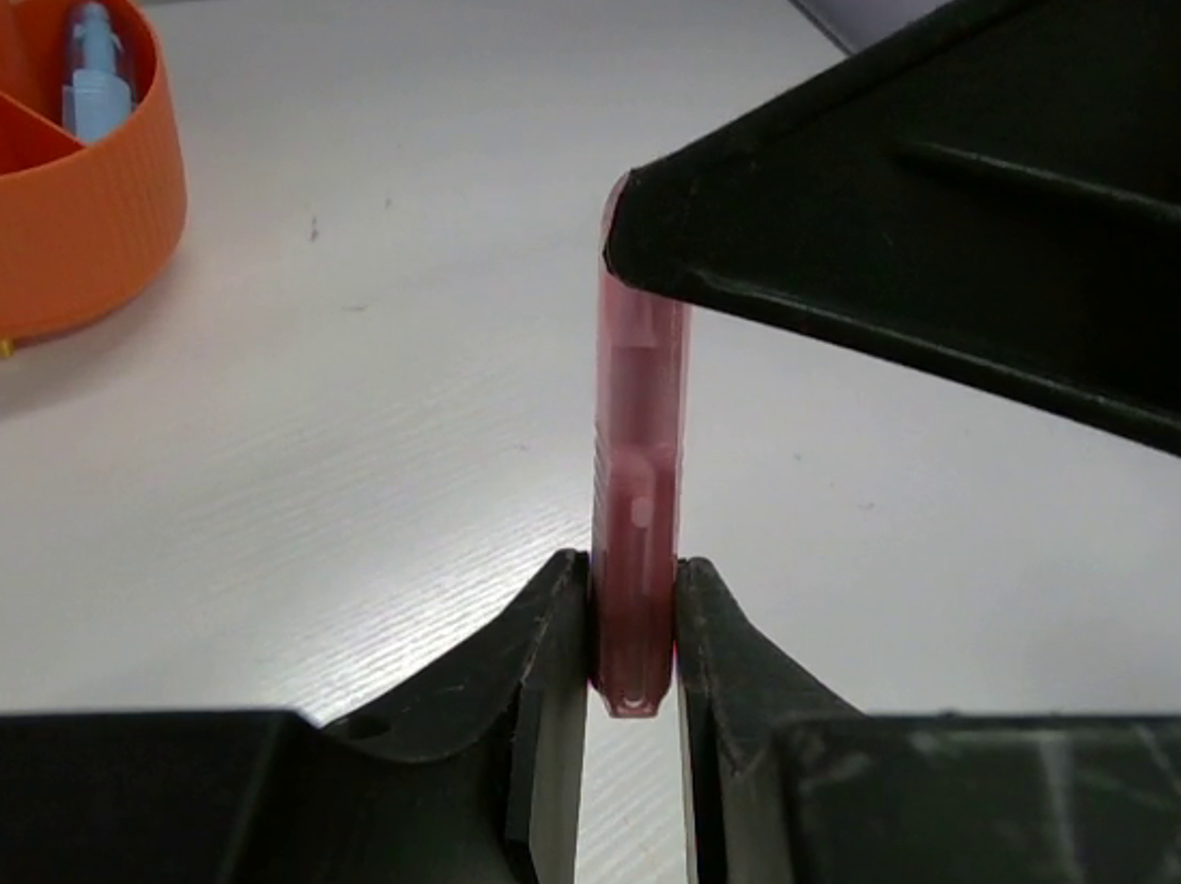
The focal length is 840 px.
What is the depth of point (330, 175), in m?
0.44
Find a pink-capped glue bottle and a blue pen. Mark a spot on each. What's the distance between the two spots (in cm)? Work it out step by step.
Pink-capped glue bottle: at (644, 328), depth ≈ 12.2 cm
Blue pen: at (97, 102), depth ≈ 31.7 cm
Gap across the image ≈ 24.6 cm
Depth gap = 31.7 - 12.2 = 19.5 cm
Distance = √(gap across the image² + depth gap²) = √(24.6² + 19.5²) = 31.4 cm
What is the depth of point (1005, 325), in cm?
10.0
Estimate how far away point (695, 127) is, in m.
0.56
